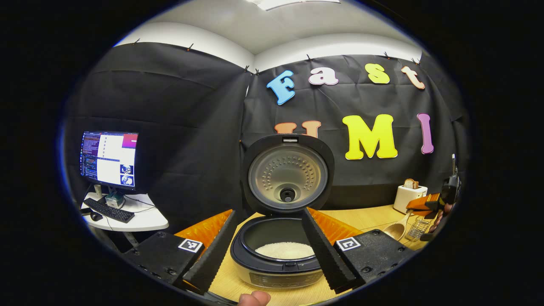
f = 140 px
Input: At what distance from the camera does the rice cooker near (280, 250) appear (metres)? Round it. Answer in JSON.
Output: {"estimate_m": 0.25}
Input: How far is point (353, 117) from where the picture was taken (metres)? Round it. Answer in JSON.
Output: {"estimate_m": 0.66}
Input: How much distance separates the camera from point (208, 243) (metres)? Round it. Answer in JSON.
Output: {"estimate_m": 0.07}
